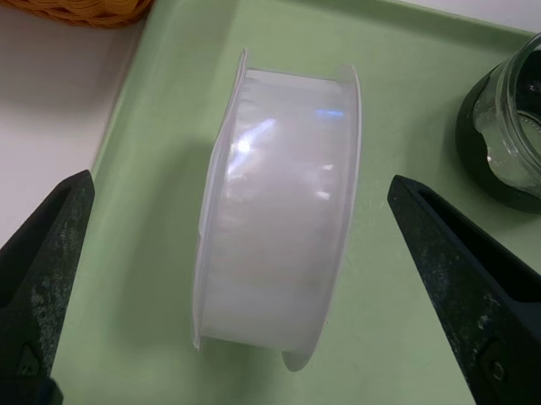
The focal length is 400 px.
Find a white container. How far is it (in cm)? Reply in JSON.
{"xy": [279, 219], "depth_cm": 9.8}
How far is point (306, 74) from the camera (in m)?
0.215
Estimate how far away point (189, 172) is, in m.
0.205
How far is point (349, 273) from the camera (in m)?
0.192
